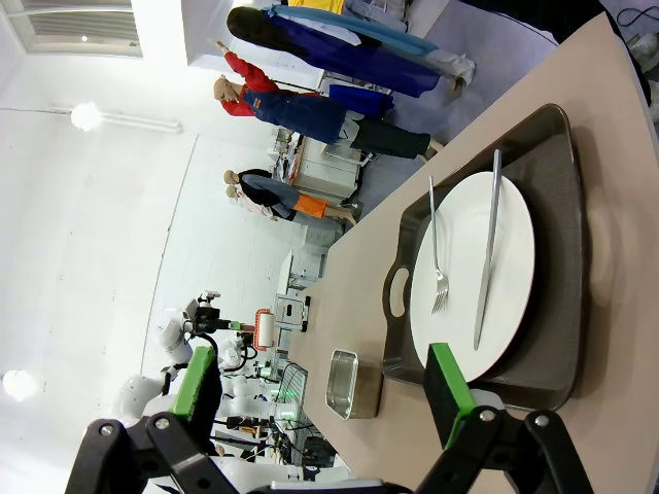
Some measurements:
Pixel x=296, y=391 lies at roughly 2.27 m from the camera.
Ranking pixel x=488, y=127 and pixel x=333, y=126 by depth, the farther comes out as pixel x=333, y=126.
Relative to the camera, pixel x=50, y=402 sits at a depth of 3.76 m.
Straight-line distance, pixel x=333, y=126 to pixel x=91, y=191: 3.87 m.
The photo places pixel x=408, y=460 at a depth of 0.48 m.
